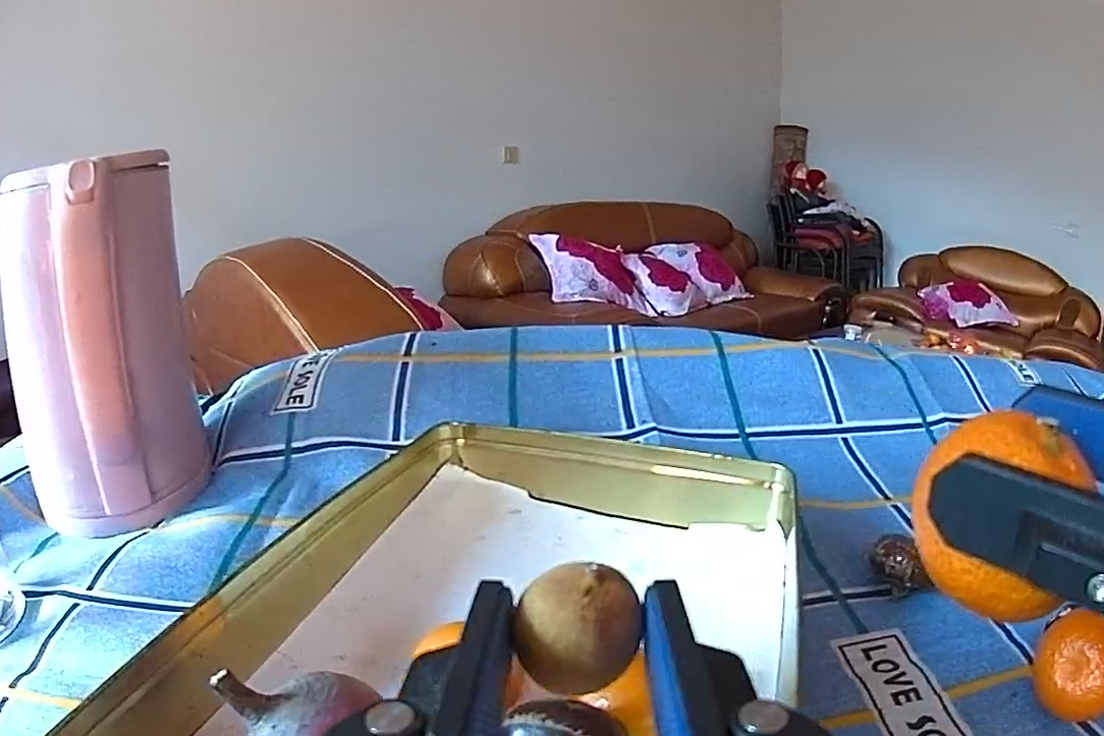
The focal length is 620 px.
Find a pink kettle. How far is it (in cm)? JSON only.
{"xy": [97, 348], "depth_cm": 23.4}
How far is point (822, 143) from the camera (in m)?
3.924
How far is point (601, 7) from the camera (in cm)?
279.1
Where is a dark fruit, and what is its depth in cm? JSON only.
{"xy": [898, 562], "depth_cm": 26.6}
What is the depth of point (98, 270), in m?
0.222
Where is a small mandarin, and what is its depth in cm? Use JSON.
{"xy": [1080, 669], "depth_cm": 17.3}
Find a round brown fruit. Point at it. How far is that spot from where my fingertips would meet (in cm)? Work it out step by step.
Where the fingertips would meet: at (575, 604), depth: about 13.1 cm
Round brown fruit: at (577, 628), depth: about 10.7 cm
Ahead = object depth - fingertip depth = 10.7 - 13.1 = -2.4 cm
Right of the fingertips: about 0.0 cm
Down from the fingertips: about -0.2 cm
Total distance = sqrt(ahead^2 + right^2 + down^2) = sqrt((-2.4)^2 + 0.0^2 + (-0.2)^2) = 2.4 cm
